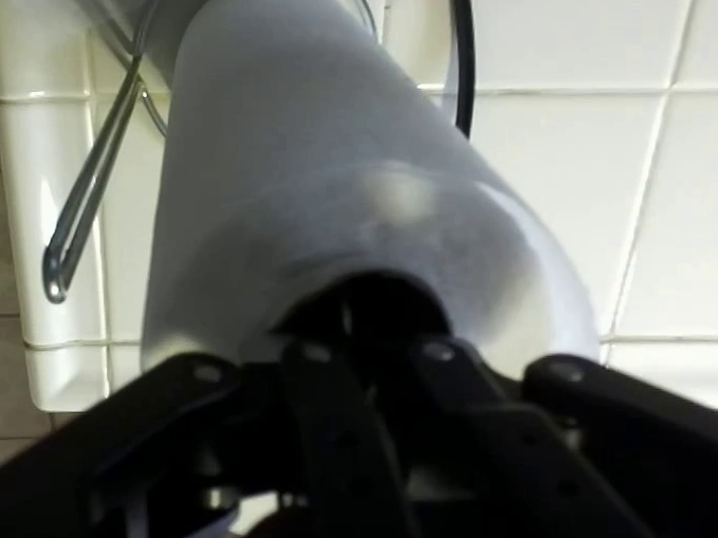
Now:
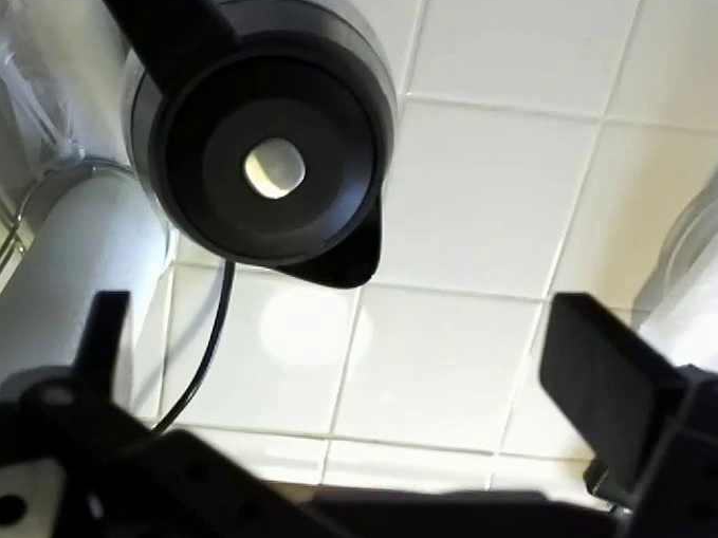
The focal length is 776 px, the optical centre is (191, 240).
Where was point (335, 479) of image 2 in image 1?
hidden
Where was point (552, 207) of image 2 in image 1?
out of view
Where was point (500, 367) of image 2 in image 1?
out of view
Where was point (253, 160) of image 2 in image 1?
out of view
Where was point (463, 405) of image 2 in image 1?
out of view
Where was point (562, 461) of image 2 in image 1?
out of view
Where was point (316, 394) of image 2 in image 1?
[592, 278]
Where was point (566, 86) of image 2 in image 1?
out of view
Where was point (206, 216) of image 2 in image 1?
out of view
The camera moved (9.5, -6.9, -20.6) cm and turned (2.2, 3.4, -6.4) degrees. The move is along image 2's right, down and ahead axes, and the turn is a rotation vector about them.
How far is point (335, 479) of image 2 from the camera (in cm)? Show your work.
Same point in image 1: hidden, so can't triangulate
Depth by eye ≈ 70.4 cm
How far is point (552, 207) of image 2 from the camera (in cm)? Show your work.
Same point in image 1: out of view, so can't triangulate
Depth by eye ≈ 60.8 cm
